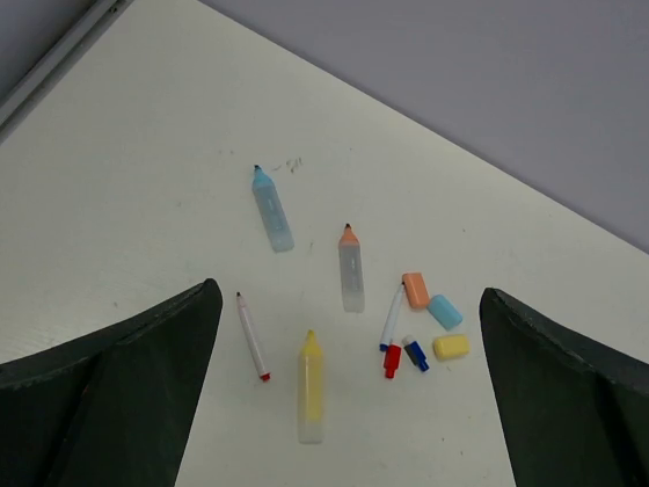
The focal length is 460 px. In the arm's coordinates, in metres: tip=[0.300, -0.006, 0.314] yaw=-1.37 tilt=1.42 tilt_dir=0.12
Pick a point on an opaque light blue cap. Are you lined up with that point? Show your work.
Opaque light blue cap: at (440, 307)
Going straight down, the gripper lands at: (200, 420)
Gap right in the image ≈ 0.241 m
Gap up in the image ≈ 0.141 m
Image right, in the arm's axes = (cos(yaw), sin(yaw)) = (cos(-1.37), sin(-1.37)) = (0.199, -0.980)
Image up, in the arm's axes = (-sin(yaw), cos(yaw)) = (0.980, 0.199)
Move = gap right × image right + gap up × image up = 0.241 × (0.199, -0.980) + 0.141 × (0.980, 0.199) = (0.186, -0.208) m
Target = tip + move = (0.300, -0.006) + (0.186, -0.208) = (0.486, -0.214) m
Distance to move = √(0.186² + (-0.208)²) = 0.279 m
Lined up (within 0.02 m)? 0.279 ≥ 0.02, so no
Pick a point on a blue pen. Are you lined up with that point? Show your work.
Blue pen: at (265, 193)
Going straight down, the gripper lands at: (200, 420)
Gap right in the image ≈ 0.023 m
Gap up in the image ≈ 0.237 m
Image right, in the arm's axes = (cos(yaw), sin(yaw)) = (cos(-1.37), sin(-1.37)) = (0.199, -0.980)
Image up, in the arm's axes = (-sin(yaw), cos(yaw)) = (0.980, 0.199)
Move = gap right × image right + gap up × image up = 0.023 × (0.199, -0.980) + 0.237 × (0.980, 0.199) = (0.237, 0.025) m
Target = tip + move = (0.300, -0.006) + (0.237, 0.025) = (0.537, 0.019) m
Distance to move = √(0.237² + 0.025²) = 0.238 m
Lined up (within 0.02 m)? 0.238 ≥ 0.02, so no
